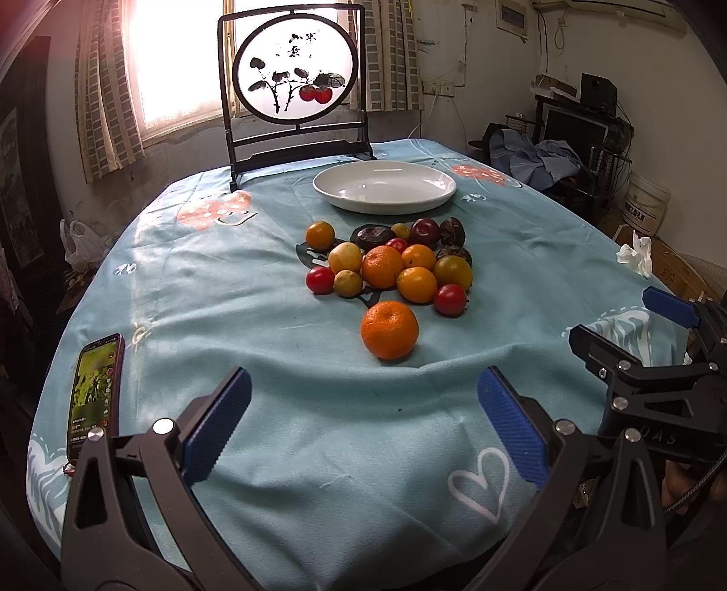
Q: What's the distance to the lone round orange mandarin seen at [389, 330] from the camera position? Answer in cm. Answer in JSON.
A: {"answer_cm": 21}
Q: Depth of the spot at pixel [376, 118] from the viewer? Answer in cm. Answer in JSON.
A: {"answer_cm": 118}
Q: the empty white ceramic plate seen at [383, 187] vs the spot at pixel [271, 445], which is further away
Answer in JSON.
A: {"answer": "empty white ceramic plate seen at [383, 187]"}
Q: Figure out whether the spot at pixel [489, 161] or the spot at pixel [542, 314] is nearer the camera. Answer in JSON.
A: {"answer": "spot at pixel [542, 314]"}
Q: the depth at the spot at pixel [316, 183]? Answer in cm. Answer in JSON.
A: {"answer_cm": 47}
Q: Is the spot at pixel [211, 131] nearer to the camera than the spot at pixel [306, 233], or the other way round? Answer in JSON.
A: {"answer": "spot at pixel [306, 233]"}
